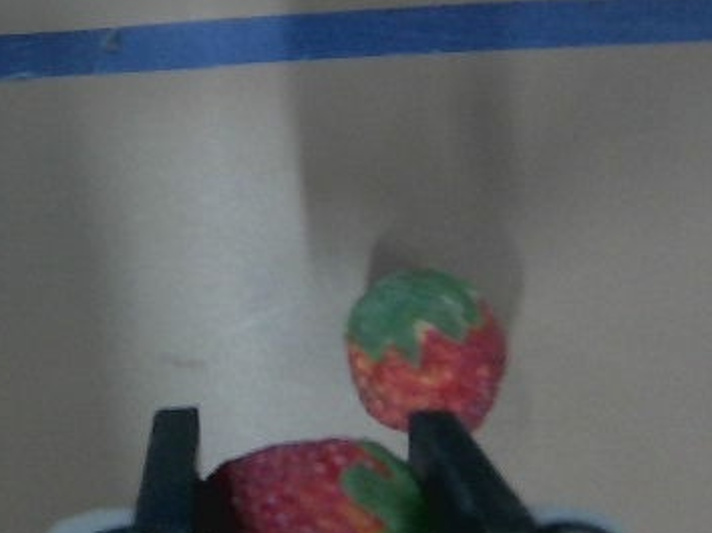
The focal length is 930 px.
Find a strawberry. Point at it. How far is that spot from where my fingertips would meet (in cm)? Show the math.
Where the fingertips would meet: at (308, 465), depth ≈ 16.0 cm
Strawberry: at (425, 338), depth ≈ 17.6 cm
Ahead = object depth − fingertip depth = 17.6 − 16.0 = 1.6 cm
Right of the fingertips ≈ 2.3 cm
Down from the fingertips ≈ -1.8 cm
Distance = √(ahead² + right² + down²) = √(1.6² + 2.3² + (-1.8)²) = 3.3 cm
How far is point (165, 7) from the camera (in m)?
0.197
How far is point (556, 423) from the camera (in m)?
0.204
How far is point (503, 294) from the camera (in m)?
0.200
